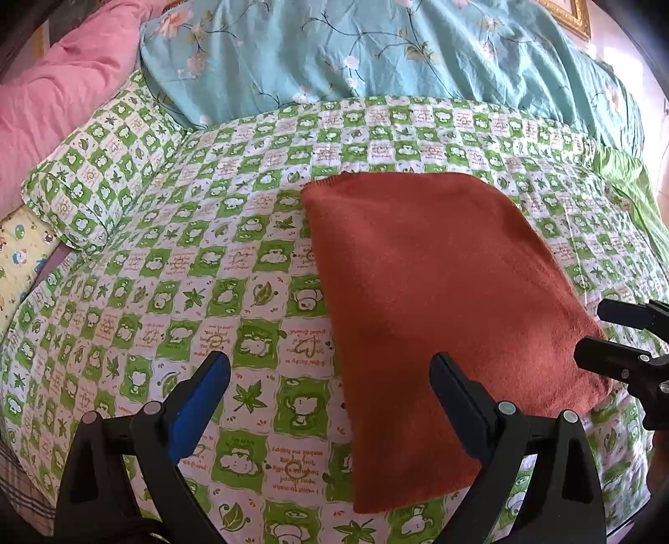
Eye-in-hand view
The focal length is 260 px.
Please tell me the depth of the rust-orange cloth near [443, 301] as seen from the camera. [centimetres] ~17.2 centimetres
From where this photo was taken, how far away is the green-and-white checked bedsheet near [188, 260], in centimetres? ~29.1 centimetres
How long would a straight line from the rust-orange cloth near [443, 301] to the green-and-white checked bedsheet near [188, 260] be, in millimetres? ~289 millimetres
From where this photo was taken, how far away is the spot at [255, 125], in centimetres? ~44.2 centimetres
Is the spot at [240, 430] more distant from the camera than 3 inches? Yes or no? yes
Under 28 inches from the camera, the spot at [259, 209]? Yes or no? yes
